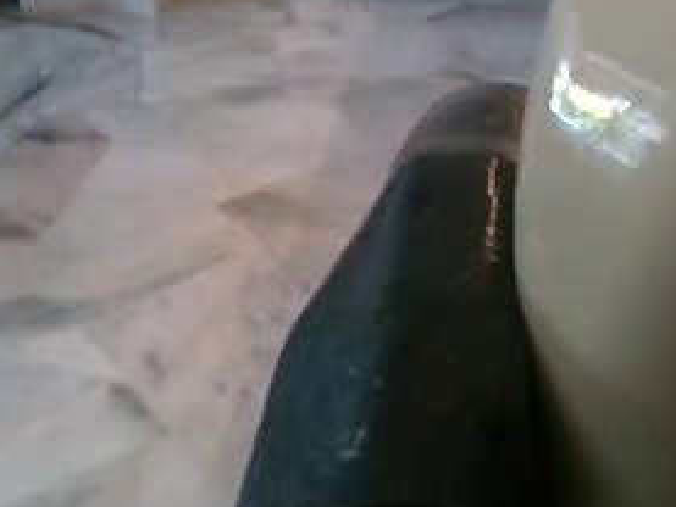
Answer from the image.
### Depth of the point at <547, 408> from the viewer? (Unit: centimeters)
6.1 cm

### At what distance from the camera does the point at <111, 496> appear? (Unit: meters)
1.170 m

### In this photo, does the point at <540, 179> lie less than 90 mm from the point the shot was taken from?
Yes

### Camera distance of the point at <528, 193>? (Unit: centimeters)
6.0 cm

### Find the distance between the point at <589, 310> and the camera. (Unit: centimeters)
5.7 cm

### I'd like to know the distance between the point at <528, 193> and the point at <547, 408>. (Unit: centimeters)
1.3 cm

